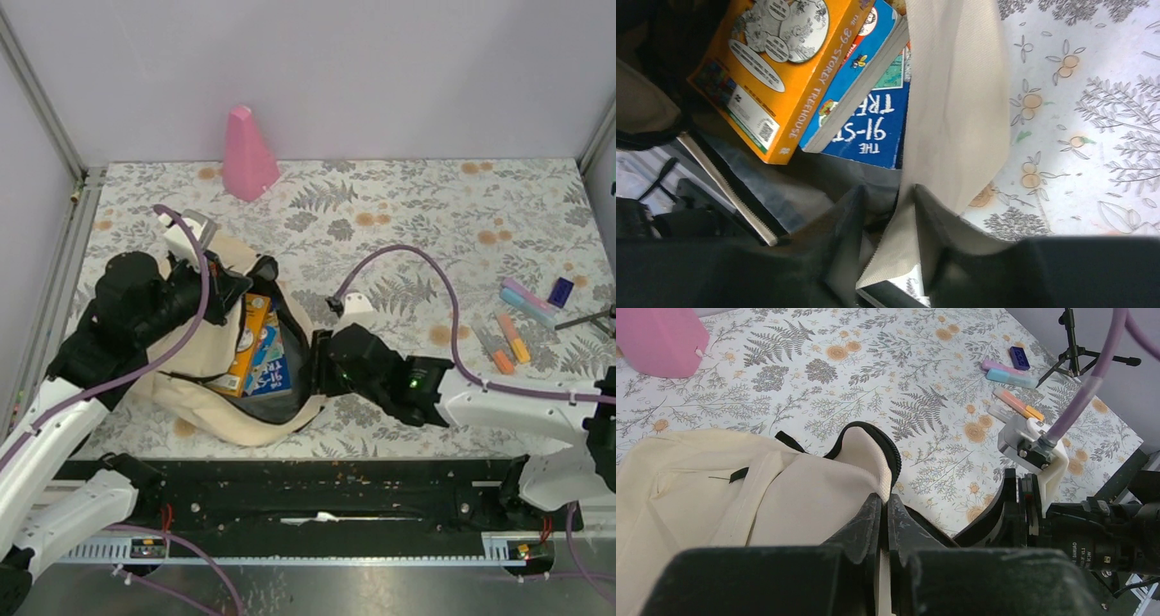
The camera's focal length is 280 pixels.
**How far away from the viewer does the bag at <956, 96> sit?**
The camera is 19 cm from the bag at <956, 96>.

**The spot at pixel <848, 50> is how far from the camera?**
Its depth is about 21 cm.

**Length of the straight line joining the bag at <956, 96> and the orange book at <776, 64>?**
My estimate is 14 cm.

**Please give distance of the blue book at <879, 128> from the spot at pixel <934, 223>.**
About 14 cm.

